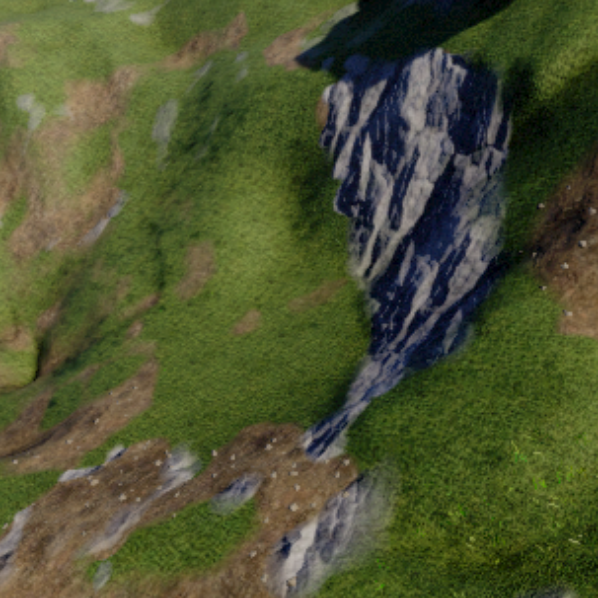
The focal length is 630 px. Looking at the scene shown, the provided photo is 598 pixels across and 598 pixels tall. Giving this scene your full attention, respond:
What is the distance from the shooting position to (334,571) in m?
17.7

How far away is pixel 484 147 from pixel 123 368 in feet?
68.8

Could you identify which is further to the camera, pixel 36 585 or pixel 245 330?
pixel 245 330

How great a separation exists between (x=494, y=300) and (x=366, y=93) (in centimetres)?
1808

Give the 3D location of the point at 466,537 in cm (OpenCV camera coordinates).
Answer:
(478, 691, 1803)

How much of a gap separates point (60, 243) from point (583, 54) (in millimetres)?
34516

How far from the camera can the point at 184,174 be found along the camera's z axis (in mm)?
44163

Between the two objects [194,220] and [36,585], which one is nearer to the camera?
[36,585]

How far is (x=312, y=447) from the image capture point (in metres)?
22.8

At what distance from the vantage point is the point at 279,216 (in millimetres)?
38625

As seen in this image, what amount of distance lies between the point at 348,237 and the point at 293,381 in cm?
1013

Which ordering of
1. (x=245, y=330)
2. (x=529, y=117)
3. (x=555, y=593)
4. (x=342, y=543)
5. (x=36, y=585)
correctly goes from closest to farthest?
(x=555, y=593)
(x=342, y=543)
(x=36, y=585)
(x=529, y=117)
(x=245, y=330)

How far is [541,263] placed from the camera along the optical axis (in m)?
23.8

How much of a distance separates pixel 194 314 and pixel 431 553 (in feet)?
67.6

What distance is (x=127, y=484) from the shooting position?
80.0 feet

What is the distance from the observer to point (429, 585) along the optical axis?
16.6m

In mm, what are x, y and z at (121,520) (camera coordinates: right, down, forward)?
(-6538, 8122, 22128)

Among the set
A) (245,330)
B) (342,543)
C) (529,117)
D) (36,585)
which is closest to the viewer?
(342,543)

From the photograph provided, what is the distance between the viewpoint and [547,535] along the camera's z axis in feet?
56.3

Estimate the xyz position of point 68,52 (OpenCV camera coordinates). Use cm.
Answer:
(-1956, -2055, 5370)

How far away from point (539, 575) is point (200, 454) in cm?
1361

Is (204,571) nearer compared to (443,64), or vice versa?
(204,571)

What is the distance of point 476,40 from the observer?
105 ft
